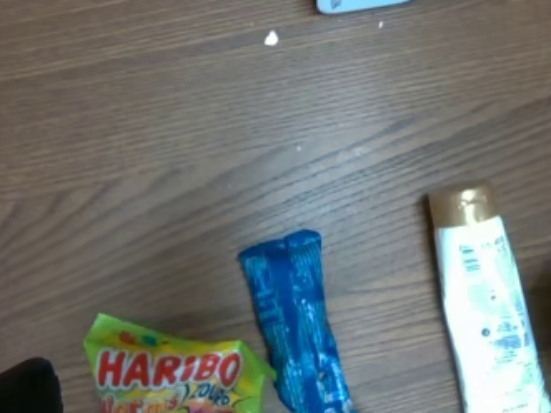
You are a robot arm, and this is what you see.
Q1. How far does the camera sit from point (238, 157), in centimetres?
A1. 42.2

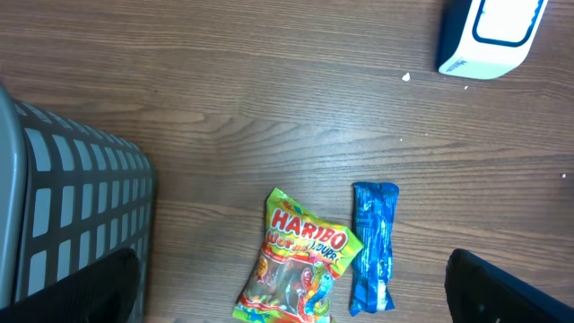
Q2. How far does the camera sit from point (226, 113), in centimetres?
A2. 40.4

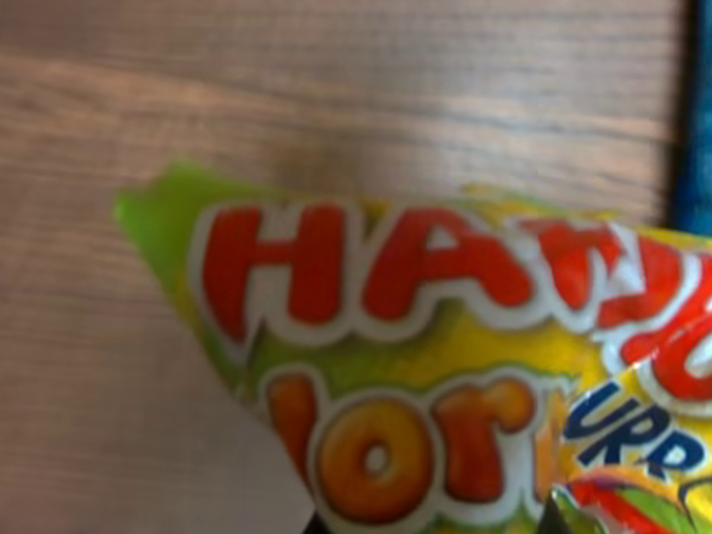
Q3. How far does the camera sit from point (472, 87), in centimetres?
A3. 17.7

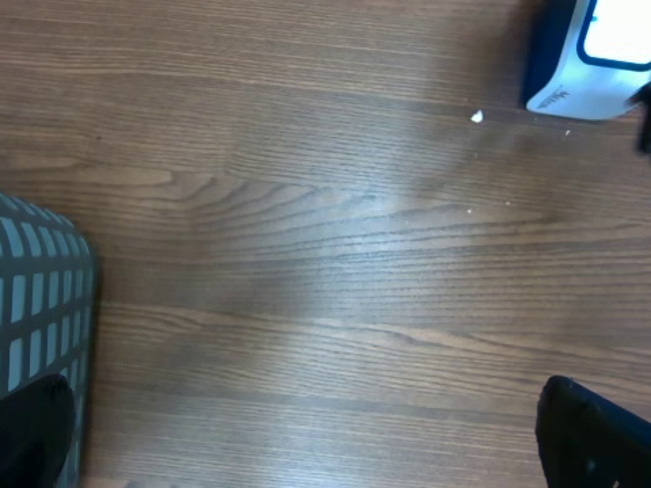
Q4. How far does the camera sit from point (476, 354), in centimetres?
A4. 42.3

